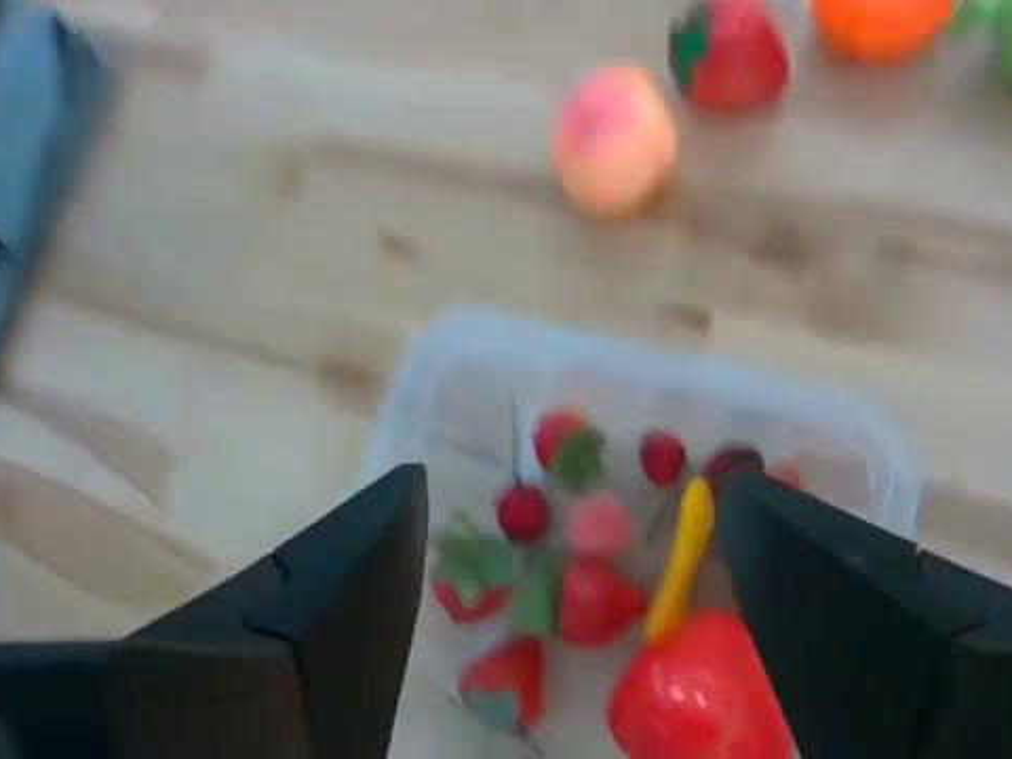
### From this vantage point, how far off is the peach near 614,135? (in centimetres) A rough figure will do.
27 cm.

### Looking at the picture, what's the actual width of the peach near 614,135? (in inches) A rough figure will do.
2 in.

